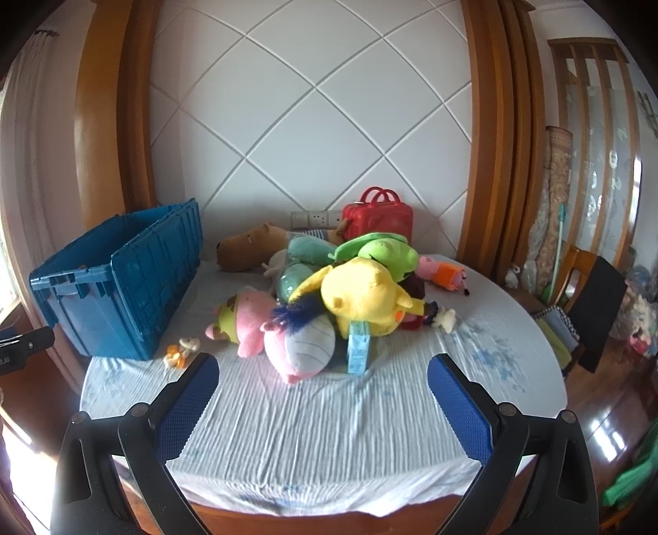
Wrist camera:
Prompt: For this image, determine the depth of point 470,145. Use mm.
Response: 980 millimetres

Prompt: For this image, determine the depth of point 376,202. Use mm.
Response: 955 millimetres

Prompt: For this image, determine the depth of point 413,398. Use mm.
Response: 467 millimetres

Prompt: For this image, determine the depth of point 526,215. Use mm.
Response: 1020 millimetres

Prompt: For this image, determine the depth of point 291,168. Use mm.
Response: 989 millimetres

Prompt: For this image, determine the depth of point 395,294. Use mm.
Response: 493 millimetres

